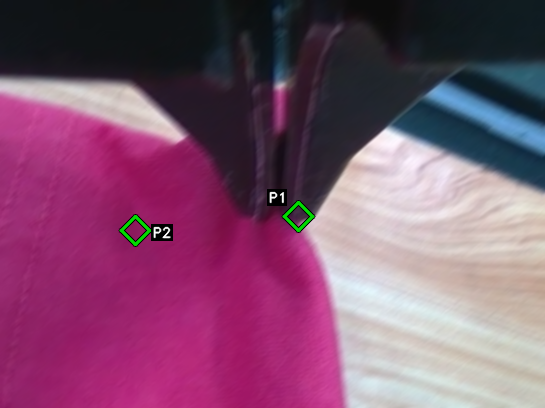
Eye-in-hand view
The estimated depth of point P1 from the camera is 0.143 metres.
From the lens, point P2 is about 0.164 metres away.
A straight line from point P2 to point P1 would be 0.041 metres long.
